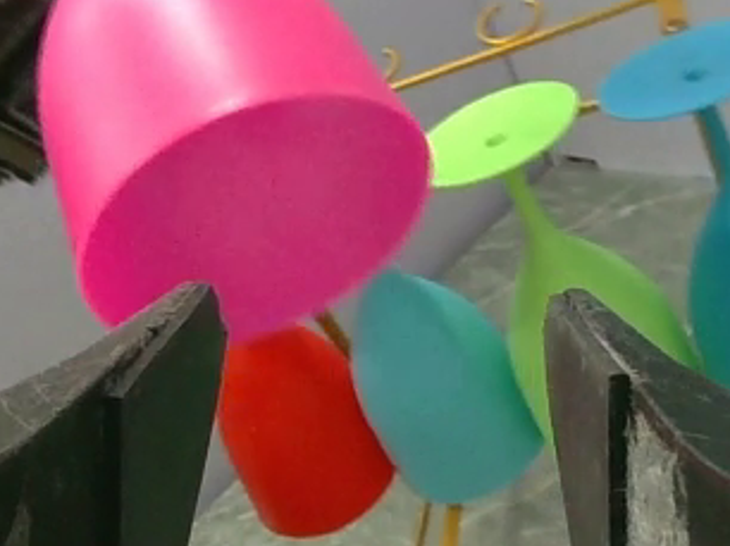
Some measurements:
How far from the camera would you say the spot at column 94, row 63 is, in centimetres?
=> 21.2 cm
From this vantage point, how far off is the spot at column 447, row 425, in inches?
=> 17.2 in
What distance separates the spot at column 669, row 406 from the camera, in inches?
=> 3.6 in
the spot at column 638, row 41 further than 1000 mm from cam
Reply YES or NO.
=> NO
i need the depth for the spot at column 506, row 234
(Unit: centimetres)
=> 93.6 cm
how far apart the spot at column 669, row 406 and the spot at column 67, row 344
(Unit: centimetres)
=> 71.9 cm
